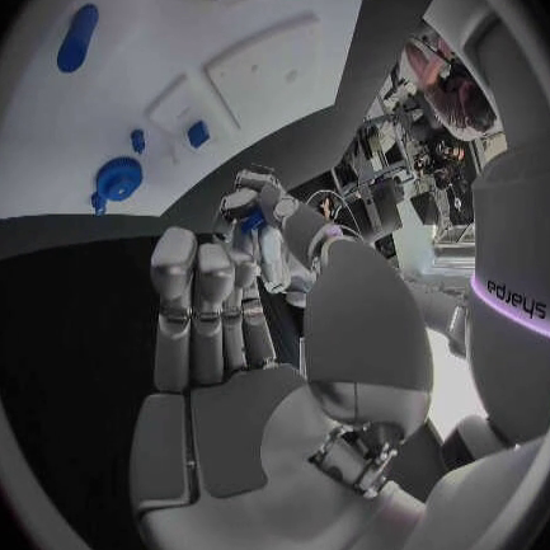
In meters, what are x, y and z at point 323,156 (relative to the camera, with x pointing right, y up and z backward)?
(0.149, 0.292, -0.470)

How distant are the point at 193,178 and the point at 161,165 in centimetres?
8.2

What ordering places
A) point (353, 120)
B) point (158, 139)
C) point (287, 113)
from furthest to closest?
point (353, 120) → point (287, 113) → point (158, 139)

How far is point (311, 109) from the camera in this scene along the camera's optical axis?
0.227m

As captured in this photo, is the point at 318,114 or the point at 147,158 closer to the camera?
the point at 147,158

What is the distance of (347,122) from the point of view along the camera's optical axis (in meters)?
0.306

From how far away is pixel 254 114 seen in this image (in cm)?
19.1

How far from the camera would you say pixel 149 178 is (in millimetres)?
194

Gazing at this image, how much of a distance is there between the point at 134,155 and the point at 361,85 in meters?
0.339

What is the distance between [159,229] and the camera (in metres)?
0.389

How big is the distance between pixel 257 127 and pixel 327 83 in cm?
11.6

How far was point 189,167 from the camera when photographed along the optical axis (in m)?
0.232

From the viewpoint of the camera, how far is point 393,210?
106.1cm

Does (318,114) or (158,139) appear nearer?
(158,139)

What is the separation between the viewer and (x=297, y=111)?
0.722 ft

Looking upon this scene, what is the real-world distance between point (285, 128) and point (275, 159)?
0.105 m

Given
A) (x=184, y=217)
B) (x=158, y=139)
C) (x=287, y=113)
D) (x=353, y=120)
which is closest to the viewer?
(x=158, y=139)

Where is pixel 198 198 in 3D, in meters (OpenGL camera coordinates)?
(-0.178, 0.141, -0.363)

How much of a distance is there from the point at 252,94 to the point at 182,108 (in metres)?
0.080

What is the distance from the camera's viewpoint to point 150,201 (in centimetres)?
24.7

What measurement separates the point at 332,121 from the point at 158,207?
1.234 feet

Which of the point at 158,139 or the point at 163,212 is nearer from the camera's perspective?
the point at 158,139

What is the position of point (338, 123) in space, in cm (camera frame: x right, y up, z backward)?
(13.8, 26.1, -30.1)
